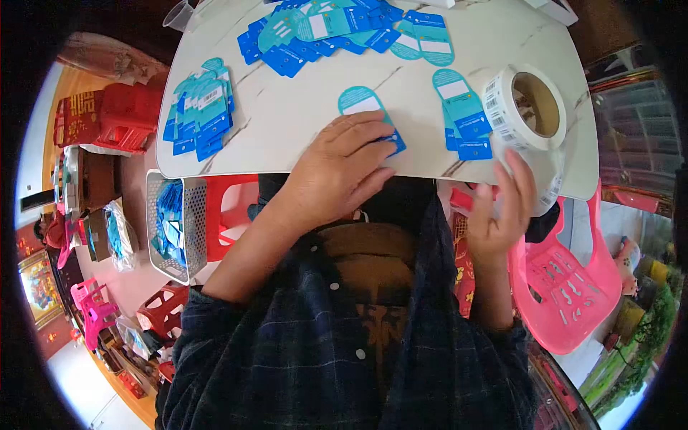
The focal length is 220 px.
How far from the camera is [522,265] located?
1.522 ft

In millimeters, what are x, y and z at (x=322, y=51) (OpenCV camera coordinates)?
(-39, -207, 213)

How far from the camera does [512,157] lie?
0.179 metres

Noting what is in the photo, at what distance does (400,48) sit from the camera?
0.682 feet

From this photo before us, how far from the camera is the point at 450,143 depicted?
0.226m

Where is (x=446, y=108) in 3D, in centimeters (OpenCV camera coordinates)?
(10.8, -13.0, 21.8)

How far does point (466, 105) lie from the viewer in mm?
215

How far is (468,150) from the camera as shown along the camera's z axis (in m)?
0.224

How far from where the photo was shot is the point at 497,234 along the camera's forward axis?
19.9 centimetres

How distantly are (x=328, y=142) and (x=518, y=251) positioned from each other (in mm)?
535

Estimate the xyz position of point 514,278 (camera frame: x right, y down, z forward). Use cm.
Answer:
(44.2, 16.4, 47.5)

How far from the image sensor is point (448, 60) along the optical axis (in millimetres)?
206

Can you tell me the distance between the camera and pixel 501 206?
0.607 ft
